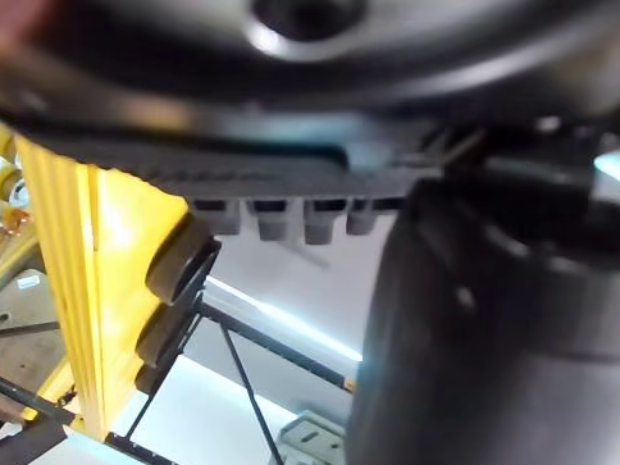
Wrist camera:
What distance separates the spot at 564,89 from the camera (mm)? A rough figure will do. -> 49 millimetres
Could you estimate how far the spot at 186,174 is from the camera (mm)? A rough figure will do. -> 68 millimetres
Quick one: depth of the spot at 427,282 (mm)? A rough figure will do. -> 51 millimetres
